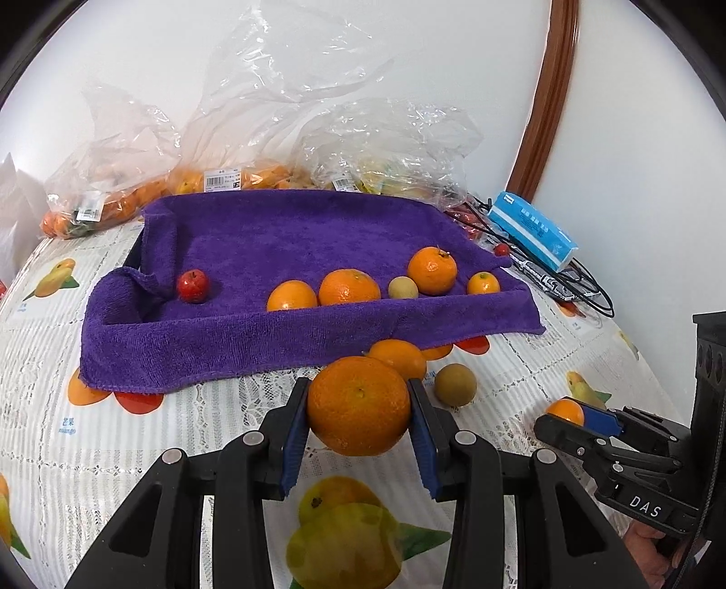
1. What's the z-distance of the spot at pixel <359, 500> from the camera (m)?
Maybe 0.113 m.
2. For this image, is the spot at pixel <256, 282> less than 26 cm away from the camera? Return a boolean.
true
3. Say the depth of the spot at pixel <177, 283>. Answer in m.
Estimated at 0.184 m.
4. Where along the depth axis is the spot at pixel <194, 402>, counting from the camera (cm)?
Somewhere near 13.0 cm.
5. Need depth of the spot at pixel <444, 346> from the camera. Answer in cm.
Around 20.8 cm.
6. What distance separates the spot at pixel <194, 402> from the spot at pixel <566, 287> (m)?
Around 0.439 m, point to point.
